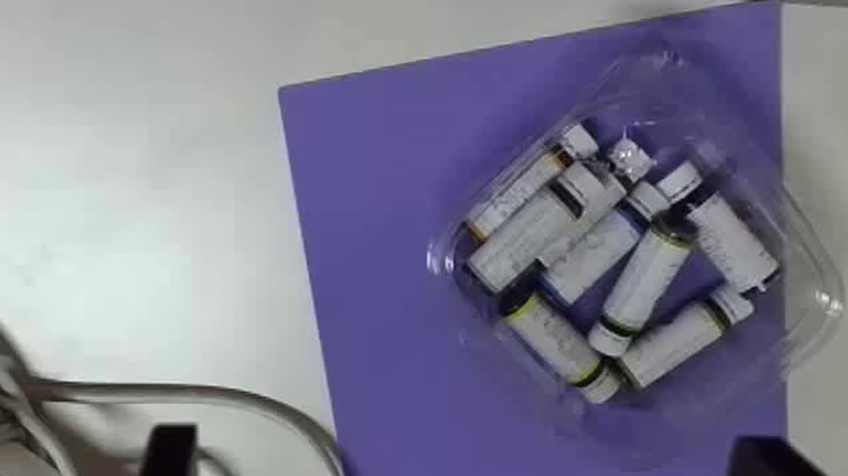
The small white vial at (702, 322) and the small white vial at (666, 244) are 5.3 cm apart.
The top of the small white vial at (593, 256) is 2.6 cm above the table.
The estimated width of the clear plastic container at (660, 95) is 18.1 cm.
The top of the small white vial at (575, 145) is 2.1 cm above the table.
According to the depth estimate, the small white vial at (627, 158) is 50.7 cm from the camera.
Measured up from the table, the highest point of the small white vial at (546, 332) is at 2.4 cm.
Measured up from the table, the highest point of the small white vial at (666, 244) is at 3.6 cm.
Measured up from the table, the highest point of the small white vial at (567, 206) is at 2.8 cm.
